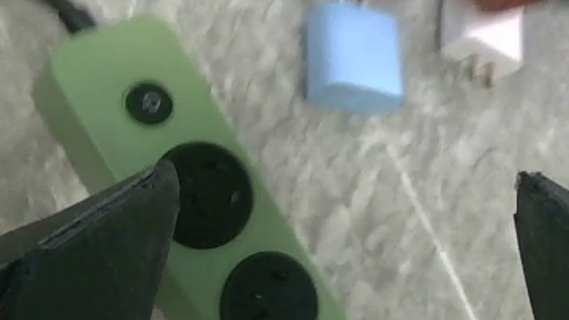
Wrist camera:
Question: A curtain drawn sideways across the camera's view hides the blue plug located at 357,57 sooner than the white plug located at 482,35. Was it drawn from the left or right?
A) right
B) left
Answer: B

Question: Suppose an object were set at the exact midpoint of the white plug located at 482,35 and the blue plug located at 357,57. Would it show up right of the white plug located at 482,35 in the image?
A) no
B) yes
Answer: A

